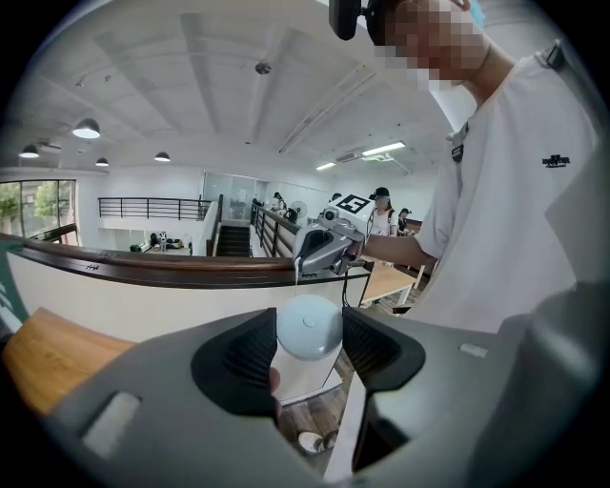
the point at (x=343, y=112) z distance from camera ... 2.58 m
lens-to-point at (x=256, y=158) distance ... 5.13 m
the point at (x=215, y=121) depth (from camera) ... 3.28 m
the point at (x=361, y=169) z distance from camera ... 5.44 m
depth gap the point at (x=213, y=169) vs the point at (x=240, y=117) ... 1.28 m
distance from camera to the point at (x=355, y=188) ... 5.65 m
